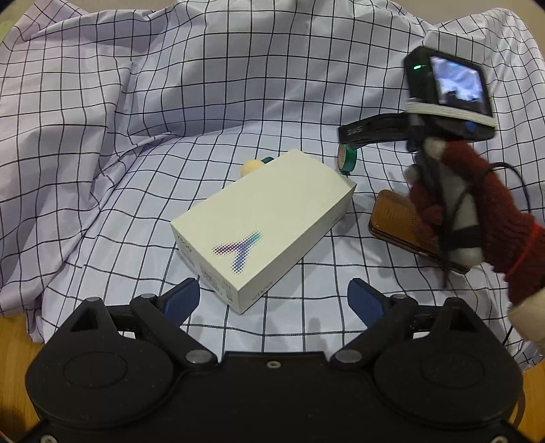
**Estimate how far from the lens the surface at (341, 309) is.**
21.6 cm, roughly.

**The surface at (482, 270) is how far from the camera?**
Around 24.4 cm.

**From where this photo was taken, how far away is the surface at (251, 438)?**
Looks like 3.5 cm.

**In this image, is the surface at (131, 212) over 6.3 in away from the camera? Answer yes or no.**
yes

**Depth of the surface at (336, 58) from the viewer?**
Close to 34.7 cm.

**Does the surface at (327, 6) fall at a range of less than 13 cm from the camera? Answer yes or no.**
no

